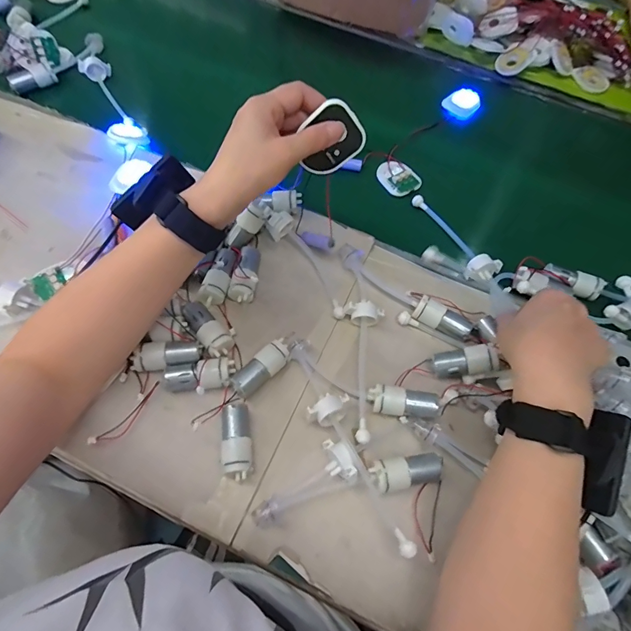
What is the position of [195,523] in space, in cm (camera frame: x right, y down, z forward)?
(-9.9, 17.2, 32.4)

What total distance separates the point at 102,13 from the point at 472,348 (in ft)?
2.645

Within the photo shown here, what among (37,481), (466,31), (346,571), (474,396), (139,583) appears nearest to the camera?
(139,583)

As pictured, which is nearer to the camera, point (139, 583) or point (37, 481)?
point (139, 583)

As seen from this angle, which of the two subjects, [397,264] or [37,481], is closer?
[397,264]

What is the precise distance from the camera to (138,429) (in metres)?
0.372

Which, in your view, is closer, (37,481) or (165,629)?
(165,629)

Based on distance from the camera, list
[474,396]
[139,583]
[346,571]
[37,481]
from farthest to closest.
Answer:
1. [37,481]
2. [474,396]
3. [346,571]
4. [139,583]

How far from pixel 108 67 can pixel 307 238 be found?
42.6 centimetres

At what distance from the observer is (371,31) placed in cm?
67.6

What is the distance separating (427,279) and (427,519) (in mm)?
244

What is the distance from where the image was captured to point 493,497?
278 mm

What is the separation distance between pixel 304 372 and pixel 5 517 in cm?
39.0

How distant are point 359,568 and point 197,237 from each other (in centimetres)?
29.5

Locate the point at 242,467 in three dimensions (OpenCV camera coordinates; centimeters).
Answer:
(-6.1, 12.6, 32.6)

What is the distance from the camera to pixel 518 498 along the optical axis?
10.56 inches

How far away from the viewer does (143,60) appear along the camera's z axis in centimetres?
65.8

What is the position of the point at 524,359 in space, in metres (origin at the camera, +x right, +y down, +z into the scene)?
(0.152, 0.032, 0.285)

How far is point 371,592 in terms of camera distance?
0.309m

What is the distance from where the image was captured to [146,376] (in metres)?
0.379

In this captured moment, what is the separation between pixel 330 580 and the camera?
0.311m

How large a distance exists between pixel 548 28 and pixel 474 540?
2.588 feet

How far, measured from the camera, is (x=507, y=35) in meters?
0.663
